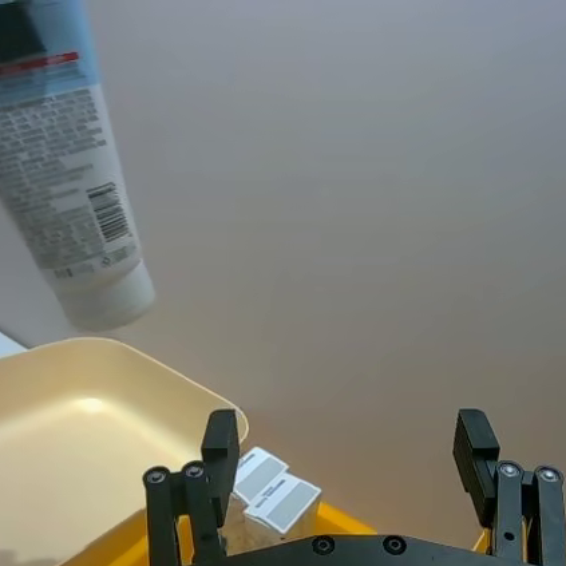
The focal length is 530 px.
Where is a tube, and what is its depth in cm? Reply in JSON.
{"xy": [28, 117], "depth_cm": 21.5}
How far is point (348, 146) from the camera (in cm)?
42.0
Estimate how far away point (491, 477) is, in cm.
14.9
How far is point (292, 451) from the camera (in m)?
0.516
